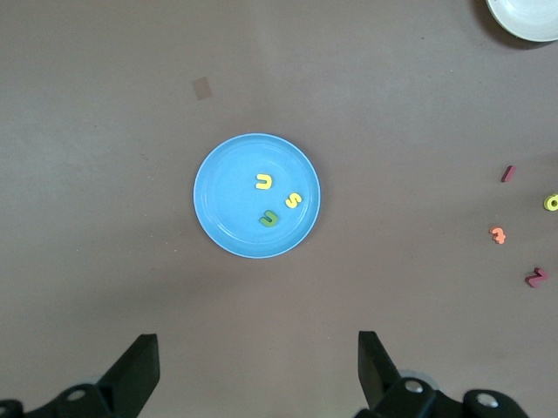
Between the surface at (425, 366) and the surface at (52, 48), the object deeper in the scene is the surface at (425, 366).
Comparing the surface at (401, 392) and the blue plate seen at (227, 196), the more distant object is the blue plate seen at (227, 196).
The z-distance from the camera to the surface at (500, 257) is 588 millimeters.
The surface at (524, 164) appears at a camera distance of 556 millimeters.
